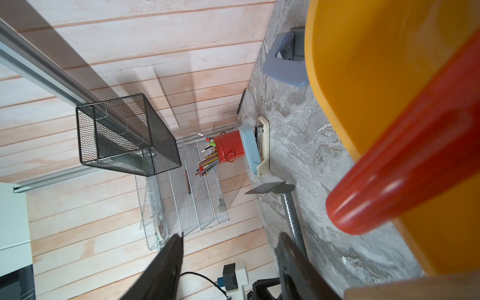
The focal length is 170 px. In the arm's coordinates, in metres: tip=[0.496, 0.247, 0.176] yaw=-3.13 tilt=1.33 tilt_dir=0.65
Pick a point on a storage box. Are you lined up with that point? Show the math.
Storage box: at (337, 78)
Where the gripper would land if lowered straight down: (323, 210)
Offset right in the image ~ -0.069 m (as if seen from straight overhead; perspective puts the point's pixel right of the landing spot)
Offset up in the image ~ 0.028 m
Image right, in the arm's axes = (cos(yaw), sin(yaw)) = (cos(-3.13), sin(-3.13)) = (-1.000, -0.012)
Image up, in the arm's axes = (-sin(yaw), cos(yaw)) = (0.012, -1.000)
Move = offset right * image right + offset up * image up = -0.069 * (-1.000, -0.012) + 0.028 * (0.012, -1.000) = (0.069, -0.027) m
Target = tip + move = (0.496, 0.247) + (0.069, -0.027) = (0.565, 0.220) m
Distance to move = sqrt(0.069**2 + (-0.027)**2) = 0.074 m
Lined up (within 0.02 m)? 0.074 >= 0.02, so no
